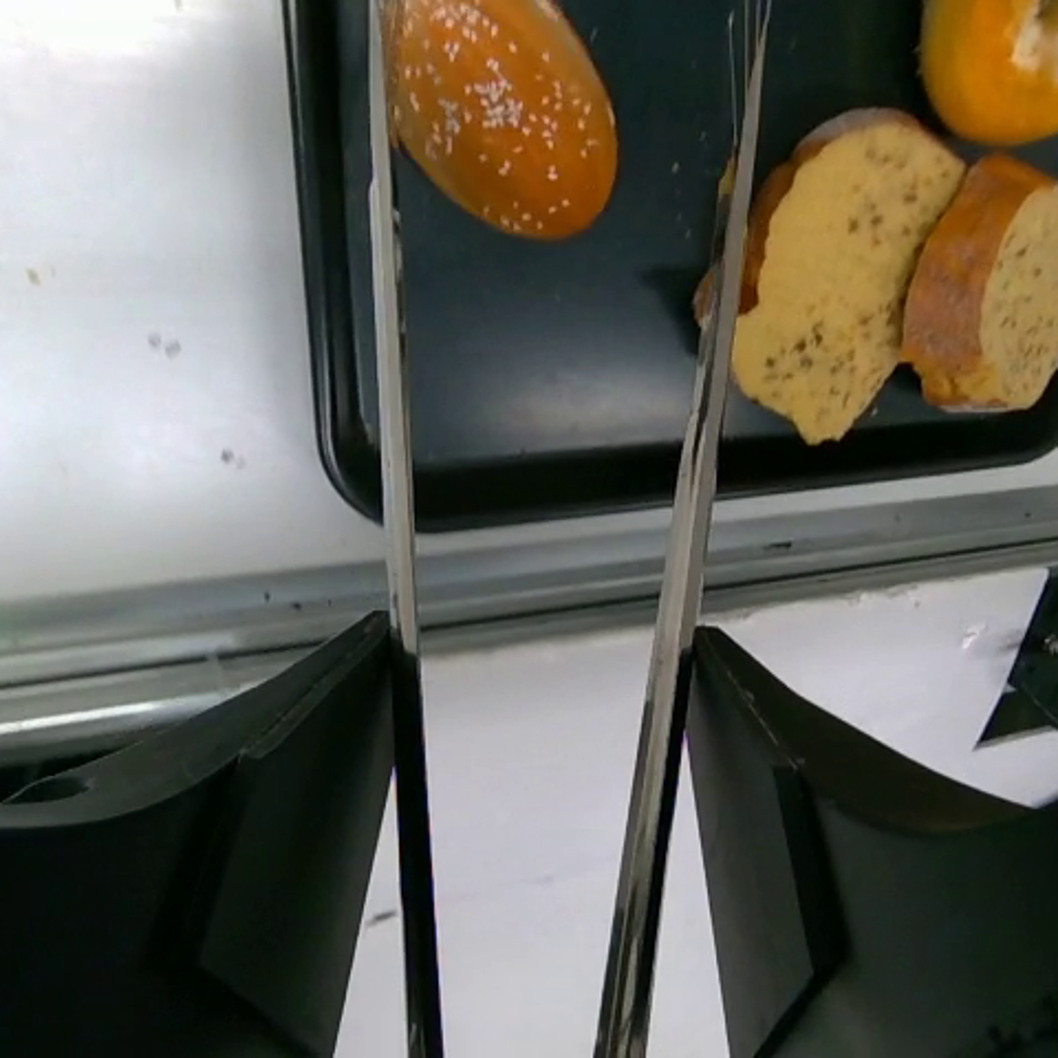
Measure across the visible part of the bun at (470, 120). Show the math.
Actual span: about 6.0 cm
Endpoints: (391, 120), (613, 120)
Span in pixels = 613 - 391 = 222 px
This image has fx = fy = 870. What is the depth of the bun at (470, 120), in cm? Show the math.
Distance from the camera = focal length * actual span / span in pixels = 870 * 6.0 / 222 = 23.5 cm
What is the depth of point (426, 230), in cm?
27.4
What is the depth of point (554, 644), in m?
0.37
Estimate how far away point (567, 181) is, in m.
0.24
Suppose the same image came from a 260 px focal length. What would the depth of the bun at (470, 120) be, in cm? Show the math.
Distance from the camera = focal length * actual span / span in pixels = 260 * 6.0 / 222 = 7.0 cm
